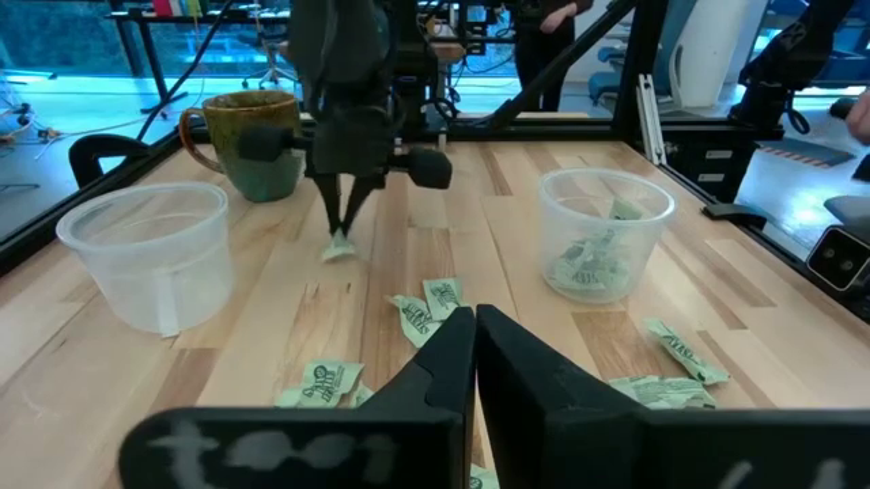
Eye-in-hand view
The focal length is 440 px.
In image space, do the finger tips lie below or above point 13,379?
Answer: The finger tips appear above point 13,379 in the camera image.
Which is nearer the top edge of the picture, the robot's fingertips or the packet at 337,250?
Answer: The packet at 337,250 is nearer the top of the picture than the robot's fingertips.
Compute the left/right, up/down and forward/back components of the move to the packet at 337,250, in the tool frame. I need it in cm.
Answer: It's 11.1 centimetres left, 9.5 centimetres down and 31.5 centimetres forward.
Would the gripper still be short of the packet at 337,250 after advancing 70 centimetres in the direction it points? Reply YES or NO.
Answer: NO.
